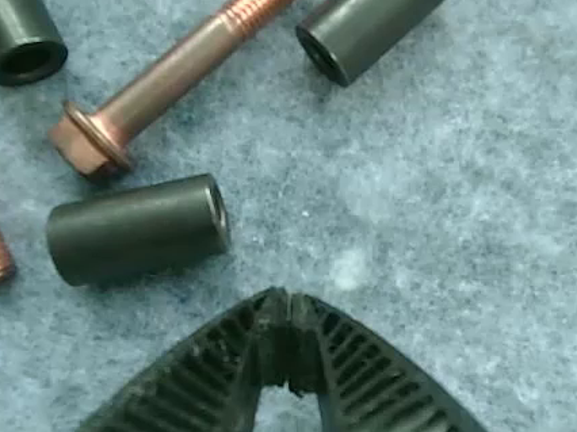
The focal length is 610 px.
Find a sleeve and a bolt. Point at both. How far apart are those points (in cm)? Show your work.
Sleeve: at (134, 228), depth ≈ 12.4 cm
Bolt: at (188, 53), depth ≈ 13.6 cm
Difference across the image ≈ 3.9 cm
Depth difference = 13.6 - 12.4 = 1.2 cm
Total distance = √(difference across the image² + depth difference²) = √(3.9² + 1.2²) = 4.1 cm
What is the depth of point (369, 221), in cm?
13.9
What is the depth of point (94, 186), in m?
0.140
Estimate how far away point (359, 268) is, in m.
0.138
